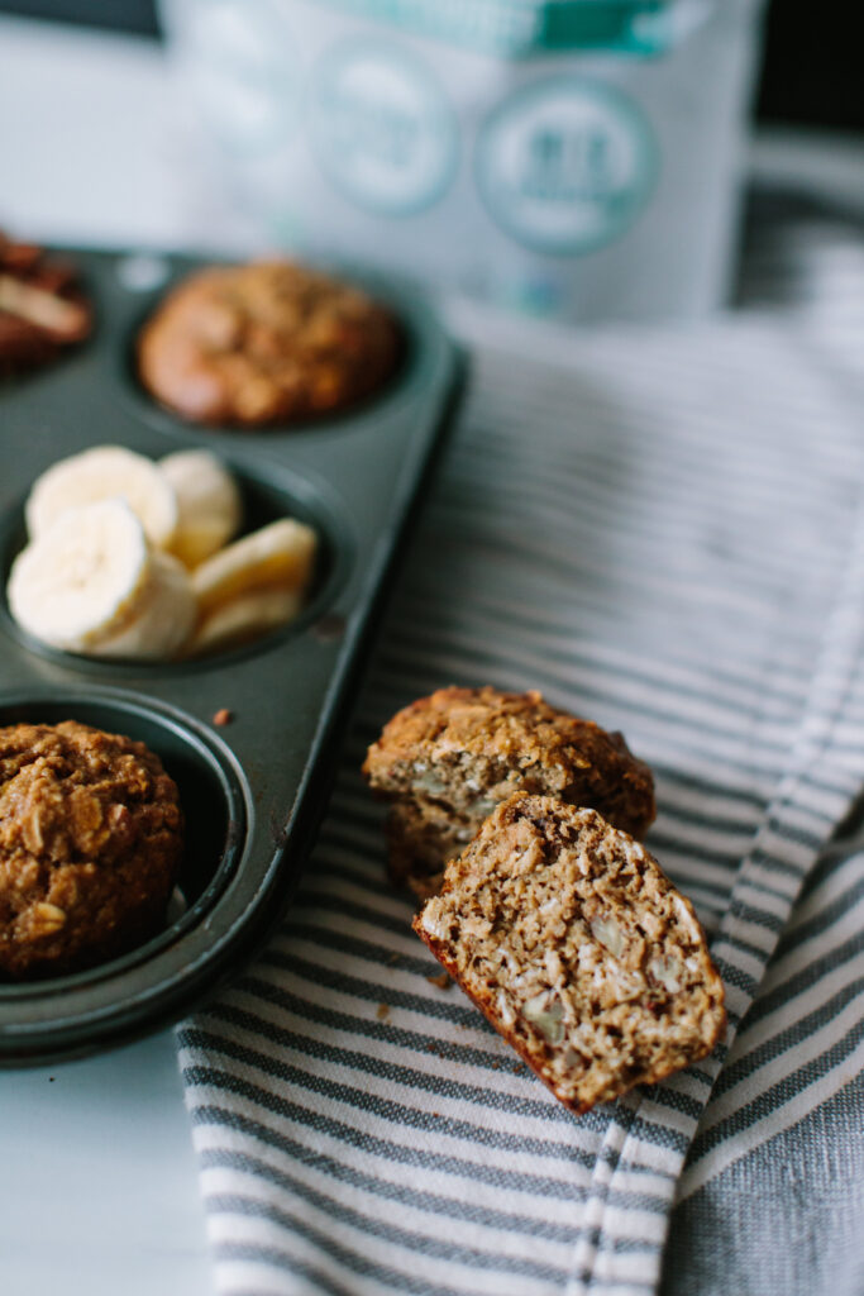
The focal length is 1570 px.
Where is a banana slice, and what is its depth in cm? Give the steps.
Location: (82, 576)
Edge pixels: (32, 634), (135, 515)
Span in the image = √((135 - 32)² + (634 - 515)²) = 157 px
Real span ≈ 3.2 cm
Distance = focal length · real span / span in the image = 1570 · 3.2 / 157 = 32.0 cm
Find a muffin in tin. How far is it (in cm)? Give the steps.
Location: (265, 346)
Edge pixels: (138, 352), (399, 338)
Span in the image = √((399 - 138)² + (352 - 338)²) = 261 px
Real span ≈ 6.5 cm
Distance = focal length · real span / span in the image = 1570 · 6.5 / 261 = 39.1 cm
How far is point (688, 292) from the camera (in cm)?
47.2
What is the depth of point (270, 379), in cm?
37.9
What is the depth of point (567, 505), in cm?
41.5
